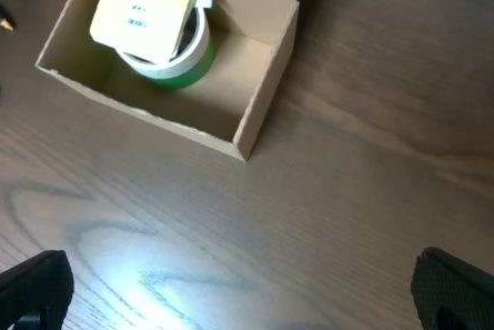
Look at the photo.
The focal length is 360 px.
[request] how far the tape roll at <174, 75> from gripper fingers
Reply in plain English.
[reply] The Euclidean distance from the gripper fingertips to the tape roll at <174, 75> is 10.7in.
